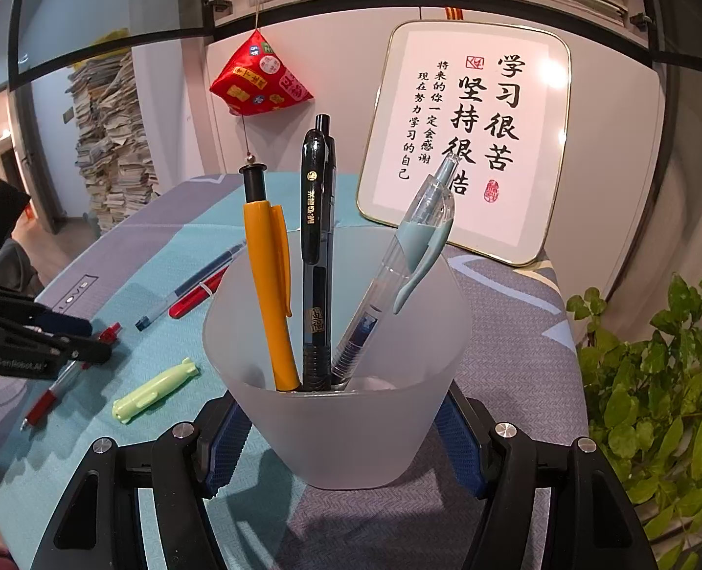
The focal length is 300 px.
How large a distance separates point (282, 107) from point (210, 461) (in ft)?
2.152

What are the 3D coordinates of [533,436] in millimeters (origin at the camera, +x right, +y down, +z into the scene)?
(99, 80, 125)

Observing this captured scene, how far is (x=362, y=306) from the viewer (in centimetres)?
9.9

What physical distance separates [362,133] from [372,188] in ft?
1.141

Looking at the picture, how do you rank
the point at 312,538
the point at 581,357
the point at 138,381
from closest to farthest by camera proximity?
the point at 312,538
the point at 138,381
the point at 581,357

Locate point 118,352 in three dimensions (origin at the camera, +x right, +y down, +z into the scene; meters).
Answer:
(-0.181, 0.052, 0.180)

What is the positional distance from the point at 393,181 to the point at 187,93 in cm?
63.5

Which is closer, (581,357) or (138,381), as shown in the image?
(138,381)

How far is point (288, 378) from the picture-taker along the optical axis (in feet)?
0.333

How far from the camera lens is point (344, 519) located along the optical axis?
0.103 metres

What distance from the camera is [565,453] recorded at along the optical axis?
0.208 ft

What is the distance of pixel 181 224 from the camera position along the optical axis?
0.341 meters

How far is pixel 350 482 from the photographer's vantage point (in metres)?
0.104

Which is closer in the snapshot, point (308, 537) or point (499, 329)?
point (308, 537)

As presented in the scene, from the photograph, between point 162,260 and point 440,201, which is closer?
point 440,201

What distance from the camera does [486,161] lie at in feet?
0.762

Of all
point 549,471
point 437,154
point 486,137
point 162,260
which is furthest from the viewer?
point 162,260

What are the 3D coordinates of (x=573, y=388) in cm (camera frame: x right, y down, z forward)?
(13.9, 6.3, 14.2)

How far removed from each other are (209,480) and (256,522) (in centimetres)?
7.1

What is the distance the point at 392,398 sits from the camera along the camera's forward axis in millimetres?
63

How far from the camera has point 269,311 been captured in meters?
0.097

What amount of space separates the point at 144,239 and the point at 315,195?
343 millimetres
